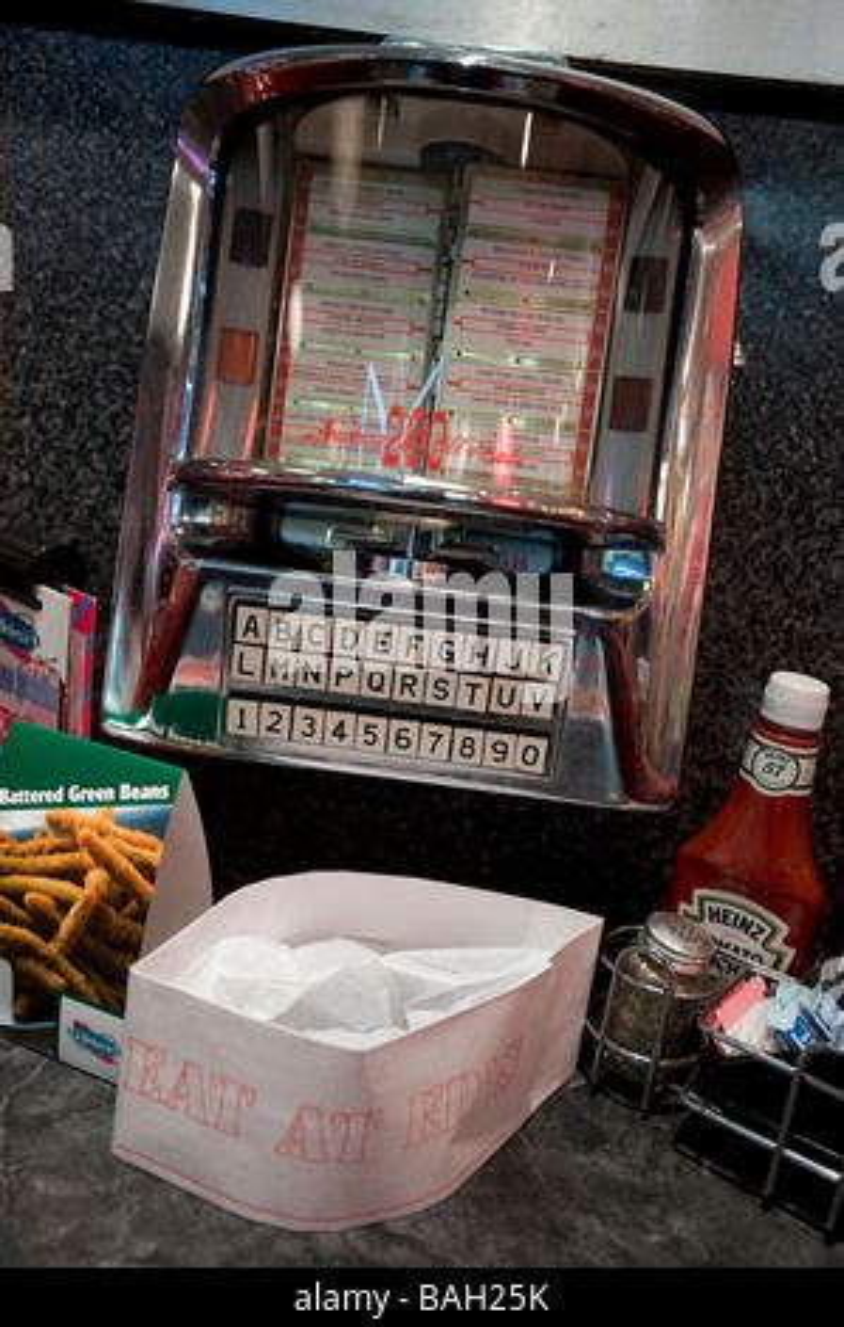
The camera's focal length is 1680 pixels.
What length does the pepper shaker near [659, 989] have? 0.080 m
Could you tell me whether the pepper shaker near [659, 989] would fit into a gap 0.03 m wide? no
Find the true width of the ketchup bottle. 0.059 m
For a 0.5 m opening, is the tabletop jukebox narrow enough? yes
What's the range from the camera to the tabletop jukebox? 0.849 m
